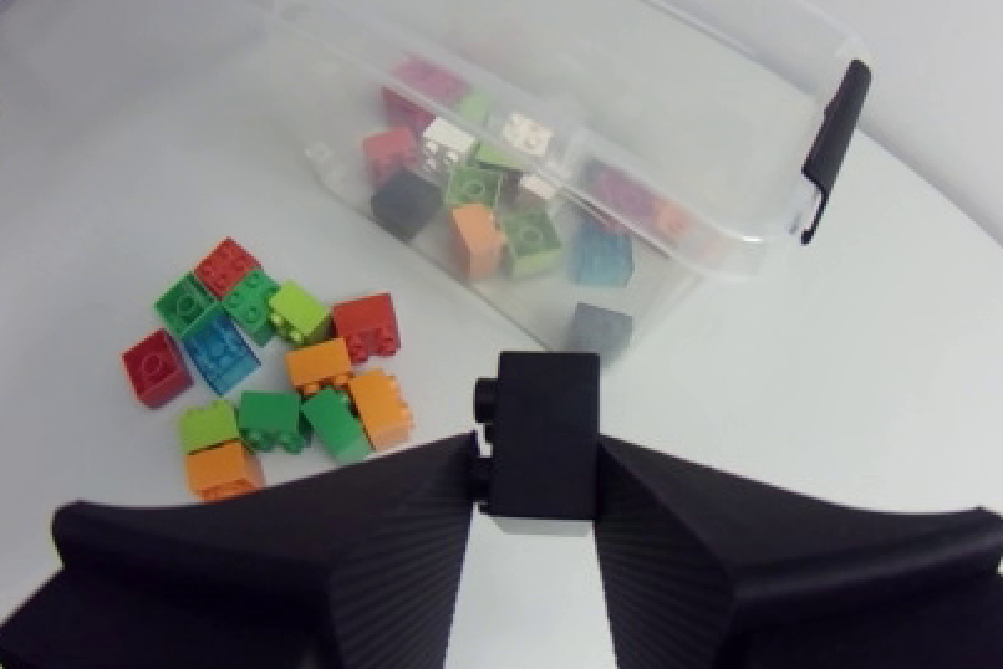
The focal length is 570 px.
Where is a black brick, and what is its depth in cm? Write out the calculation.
Pixel: (541, 431)
Endpoints: (540, 351), (540, 518)
Apparent size = 518 - 351 = 167 px
True size ≈ 3.0 cm
Distance = focal length * true size / apparent size = 570 * 3.0 / 167 = 10.2 cm
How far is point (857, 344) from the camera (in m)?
0.354
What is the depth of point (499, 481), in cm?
9.4
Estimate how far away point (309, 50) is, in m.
0.231
